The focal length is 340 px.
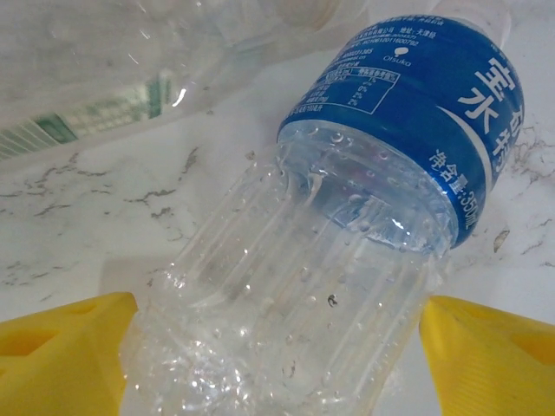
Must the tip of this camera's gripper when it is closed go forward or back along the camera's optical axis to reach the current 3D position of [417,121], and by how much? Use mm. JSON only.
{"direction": "back", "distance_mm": 18}

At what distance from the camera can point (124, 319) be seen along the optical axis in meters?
0.088

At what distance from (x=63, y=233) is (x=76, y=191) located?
0.014 metres

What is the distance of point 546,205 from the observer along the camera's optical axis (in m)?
0.175

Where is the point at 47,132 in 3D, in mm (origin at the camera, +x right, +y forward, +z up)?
(-76, 111, 25)

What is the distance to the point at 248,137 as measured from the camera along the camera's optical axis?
0.132 metres

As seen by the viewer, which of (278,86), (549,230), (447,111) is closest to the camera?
(447,111)

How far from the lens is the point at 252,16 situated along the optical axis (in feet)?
0.455

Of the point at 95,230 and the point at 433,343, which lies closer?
the point at 433,343

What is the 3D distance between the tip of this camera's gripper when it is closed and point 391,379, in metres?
0.073

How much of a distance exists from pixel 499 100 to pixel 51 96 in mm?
135

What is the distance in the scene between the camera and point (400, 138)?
76mm

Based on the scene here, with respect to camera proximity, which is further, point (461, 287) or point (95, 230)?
point (461, 287)

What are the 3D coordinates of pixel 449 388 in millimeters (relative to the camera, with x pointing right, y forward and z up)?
(42, 81, -44)

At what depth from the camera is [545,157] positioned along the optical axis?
0.180 m

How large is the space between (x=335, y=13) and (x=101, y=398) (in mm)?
164

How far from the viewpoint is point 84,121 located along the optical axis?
0.377ft

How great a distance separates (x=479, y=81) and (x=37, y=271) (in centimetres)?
13.7

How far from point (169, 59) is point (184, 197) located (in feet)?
0.172

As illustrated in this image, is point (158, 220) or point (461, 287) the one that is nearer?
point (158, 220)

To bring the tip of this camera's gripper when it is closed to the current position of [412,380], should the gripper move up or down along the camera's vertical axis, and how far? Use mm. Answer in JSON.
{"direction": "down", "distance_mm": 42}

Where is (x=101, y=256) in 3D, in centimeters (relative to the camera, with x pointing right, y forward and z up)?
(-5.8, 11.1, -1.7)

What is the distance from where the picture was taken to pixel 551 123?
0.604 feet

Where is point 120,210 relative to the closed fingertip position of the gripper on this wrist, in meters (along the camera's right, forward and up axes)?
(-0.054, 0.020, 0.028)

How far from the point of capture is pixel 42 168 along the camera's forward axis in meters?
0.109

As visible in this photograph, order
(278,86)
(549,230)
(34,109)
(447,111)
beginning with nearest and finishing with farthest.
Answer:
(447,111) < (34,109) < (278,86) < (549,230)

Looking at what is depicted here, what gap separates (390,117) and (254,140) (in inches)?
2.57
